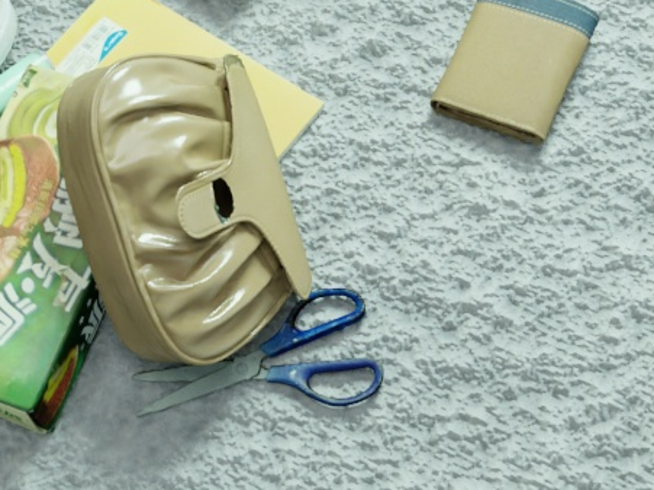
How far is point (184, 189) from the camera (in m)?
0.818
